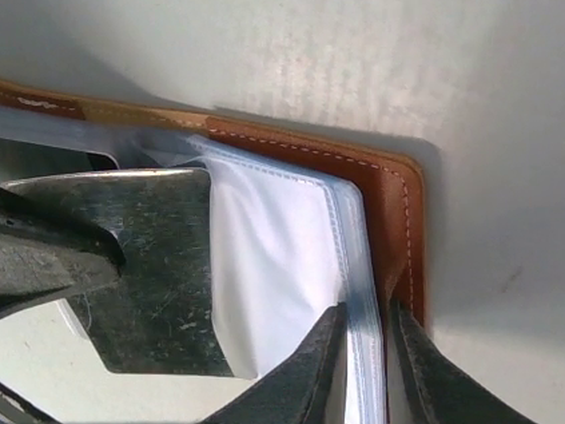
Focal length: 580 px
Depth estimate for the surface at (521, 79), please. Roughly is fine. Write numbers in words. Ten centimetres.
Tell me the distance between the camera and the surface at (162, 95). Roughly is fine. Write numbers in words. Fifteen centimetres.
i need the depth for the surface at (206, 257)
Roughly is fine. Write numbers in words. Seventeen centimetres.
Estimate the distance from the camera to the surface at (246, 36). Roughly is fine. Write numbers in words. Thirteen centimetres.
